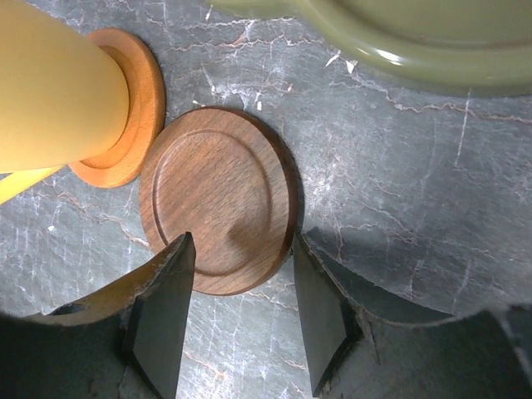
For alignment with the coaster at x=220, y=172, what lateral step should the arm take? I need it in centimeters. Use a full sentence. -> The side offset from the fingertips to the coaster at x=220, y=172 works out to 1.0 centimeters to the left.
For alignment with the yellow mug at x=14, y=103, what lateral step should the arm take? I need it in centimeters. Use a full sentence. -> The side offset from the fingertips to the yellow mug at x=14, y=103 works out to 8.7 centimeters to the left.
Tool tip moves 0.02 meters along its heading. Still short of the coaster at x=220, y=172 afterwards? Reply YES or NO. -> YES
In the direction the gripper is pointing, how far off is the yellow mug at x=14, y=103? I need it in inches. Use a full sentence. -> The remaining forward travel before the fingers are even with the yellow mug at x=14, y=103 is 1.3 inches.
